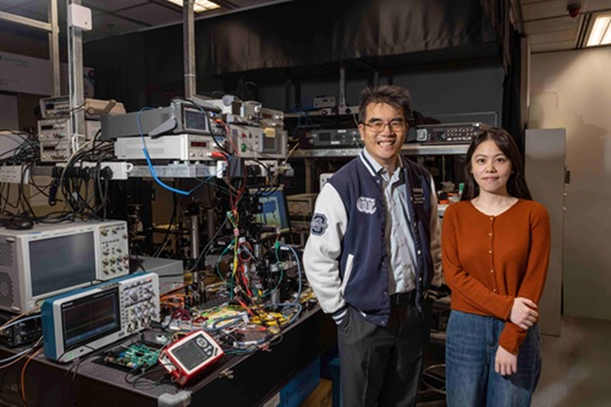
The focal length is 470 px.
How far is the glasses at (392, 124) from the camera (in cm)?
174.5
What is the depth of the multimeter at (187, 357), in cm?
136.2
